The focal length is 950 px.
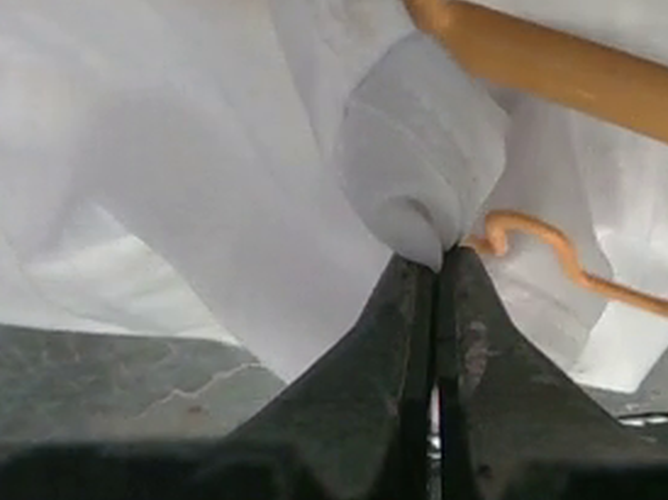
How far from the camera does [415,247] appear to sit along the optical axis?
0.450ft

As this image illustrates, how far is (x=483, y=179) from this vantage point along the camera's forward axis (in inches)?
5.70

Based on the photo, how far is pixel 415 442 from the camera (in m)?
0.079

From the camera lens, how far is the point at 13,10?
231 mm

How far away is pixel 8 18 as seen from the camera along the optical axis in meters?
0.232

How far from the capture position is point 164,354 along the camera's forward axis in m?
0.376

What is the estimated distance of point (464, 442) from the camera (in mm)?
80

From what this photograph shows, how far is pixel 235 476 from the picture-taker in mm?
35

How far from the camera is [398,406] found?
0.088m

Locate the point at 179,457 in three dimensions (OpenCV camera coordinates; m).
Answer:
(-0.005, 0.007, 0.036)
